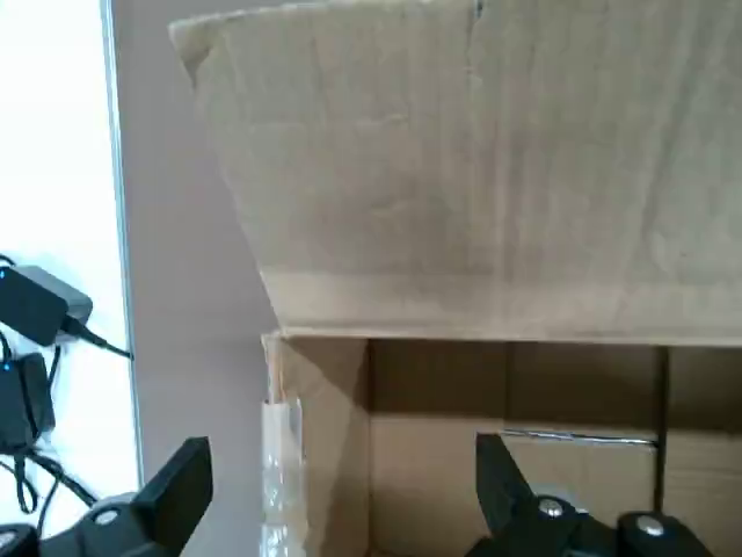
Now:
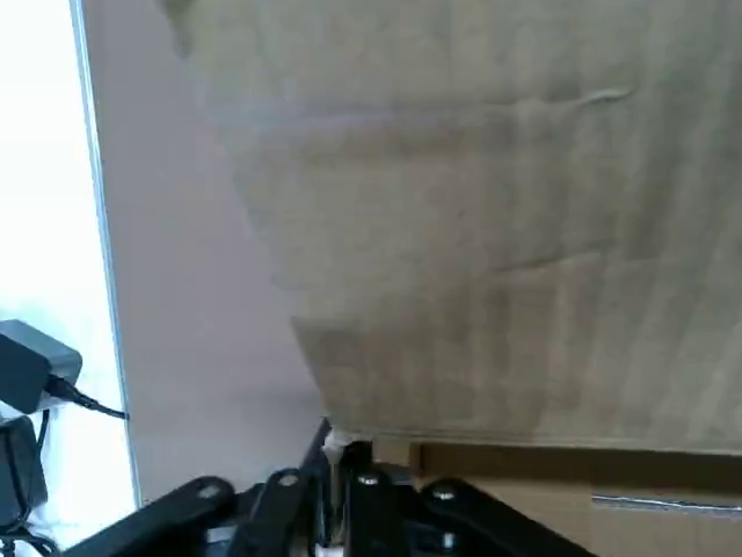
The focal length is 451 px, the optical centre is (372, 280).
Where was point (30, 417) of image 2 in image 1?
[43, 352]
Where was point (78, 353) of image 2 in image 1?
[89, 298]
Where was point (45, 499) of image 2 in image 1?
[53, 425]
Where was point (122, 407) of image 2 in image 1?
[127, 348]
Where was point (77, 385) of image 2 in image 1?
[87, 326]
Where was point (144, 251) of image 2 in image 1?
[155, 212]
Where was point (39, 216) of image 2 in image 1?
[62, 175]
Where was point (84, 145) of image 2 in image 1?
[106, 116]
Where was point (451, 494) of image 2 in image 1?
on the gripper
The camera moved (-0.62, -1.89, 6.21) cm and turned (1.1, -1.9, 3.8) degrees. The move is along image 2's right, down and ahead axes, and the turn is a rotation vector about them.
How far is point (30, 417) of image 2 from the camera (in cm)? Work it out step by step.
Match in image 1: (43, 352)
Lens distortion: small
Corrected for the turn = (43, 352) rotated by (-1.1, 1.9, -3.8) degrees = (70, 380)
Disparity in x = 70 - 30 = 40 px
Pixels from centre = 70 - 372 = -302 px
Depth = (focal length * move right - pixels from centre * move ahead) / disparity = (451 * (-0.62) - (-302) * 6.21) / 40 = (-279.62 - (-1875.42)) / 40 = 1595.8 / 40 = 39.9 cm
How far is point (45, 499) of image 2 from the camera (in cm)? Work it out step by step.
Match in image 1: (53, 425)
Lens distortion: small
Corrected for the turn = (53, 425) rotated by (-1.1, 1.9, -3.8) degrees = (83, 451)
Disparity in y = 451 - 499 = -48 px
Pixels from centre = 451 - 280 = 171 px
Depth = (focal length * move down - pixels from centre * move ahead) / disparity = (451 * (-1.89) - 171 * 6.21) / (-48) = (-852.39 - 1061.91) / (-48) = -1914.3 / (-48) = 39.9 cm
